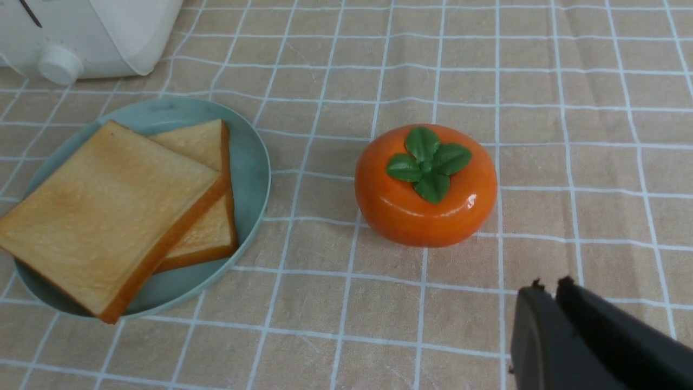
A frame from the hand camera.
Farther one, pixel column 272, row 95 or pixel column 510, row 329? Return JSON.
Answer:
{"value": "pixel column 272, row 95"}
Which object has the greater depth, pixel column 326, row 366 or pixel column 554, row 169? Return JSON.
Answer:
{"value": "pixel column 554, row 169"}
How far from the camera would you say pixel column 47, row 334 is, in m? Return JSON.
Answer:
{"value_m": 0.32}
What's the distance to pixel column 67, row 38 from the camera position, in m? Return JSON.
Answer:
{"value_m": 0.39}
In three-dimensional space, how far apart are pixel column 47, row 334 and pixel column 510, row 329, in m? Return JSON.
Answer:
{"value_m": 0.29}
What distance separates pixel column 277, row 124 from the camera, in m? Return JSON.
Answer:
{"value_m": 0.40}
